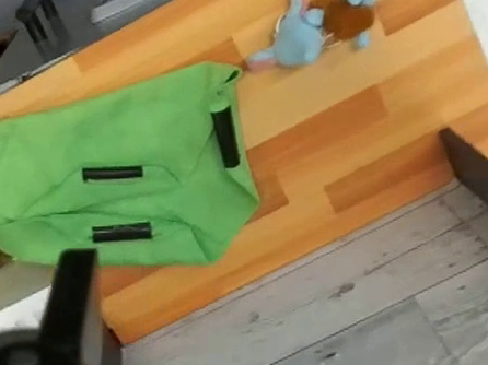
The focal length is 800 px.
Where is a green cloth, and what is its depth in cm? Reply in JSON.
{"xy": [143, 125], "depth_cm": 61.8}
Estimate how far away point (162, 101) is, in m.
0.614
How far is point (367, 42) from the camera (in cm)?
61.2
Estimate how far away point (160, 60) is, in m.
0.613
